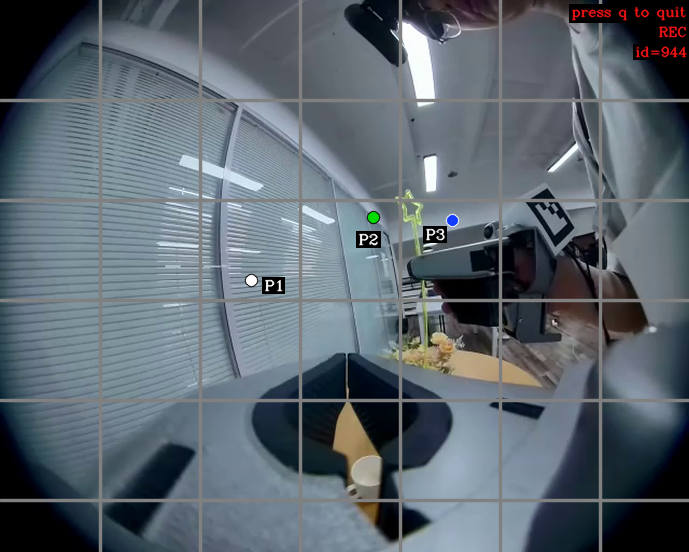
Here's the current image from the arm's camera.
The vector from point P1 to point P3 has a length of 4.3 meters.
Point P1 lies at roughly 0.7 meters from the camera.
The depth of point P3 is 3.4 meters.
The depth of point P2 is 2.8 meters.
